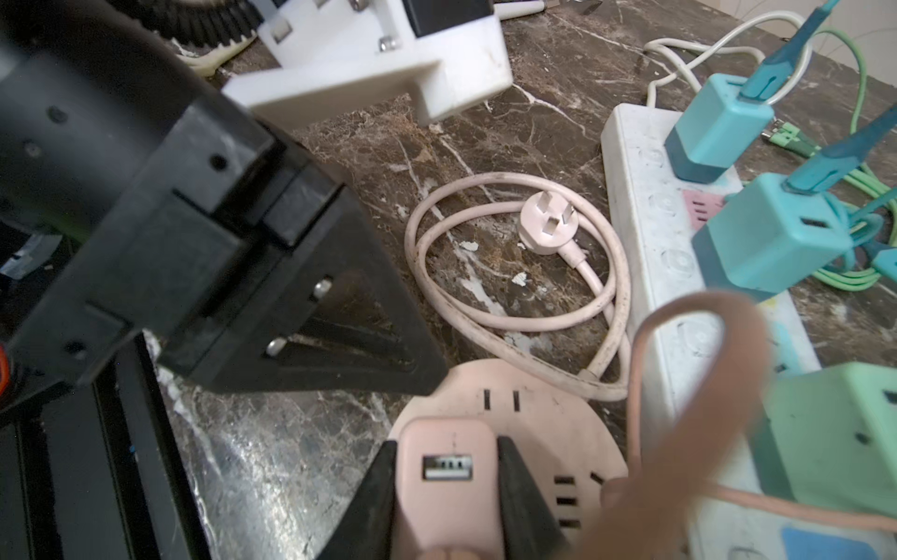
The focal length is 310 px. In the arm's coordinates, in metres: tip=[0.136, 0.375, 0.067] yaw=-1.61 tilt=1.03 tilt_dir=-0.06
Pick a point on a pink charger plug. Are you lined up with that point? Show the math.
Pink charger plug: at (437, 514)
Spot straight below the gripper: (444, 455)
Offset right in the image ≈ -0.002 m
Offset up in the image ≈ -0.012 m
Image right, in the arm's axes = (cos(yaw), sin(yaw)) = (cos(-1.61), sin(-1.61)) = (-0.039, -0.999)
Image up, in the arm's axes = (-sin(yaw), cos(yaw)) = (0.999, -0.039)
Move = offset right * image right + offset up * image up = -0.002 * (-0.039, -0.999) + (-0.012) * (0.999, -0.039) = (-0.012, 0.002) m
Goal = tip + move = (0.136, 0.375) + (-0.012, 0.002) = (0.124, 0.377) m
Length of the move = sqrt((-0.012)^2 + 0.002^2) = 0.012 m
Lined up (within 0.02 m)? 0.012 < 0.02, so yes
